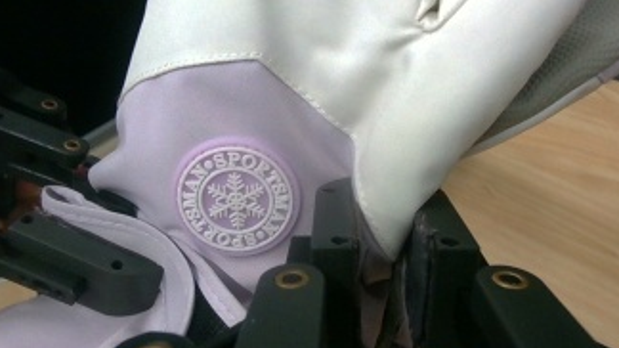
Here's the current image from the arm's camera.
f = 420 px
breadth of the round snowflake badge: 0.03 m.
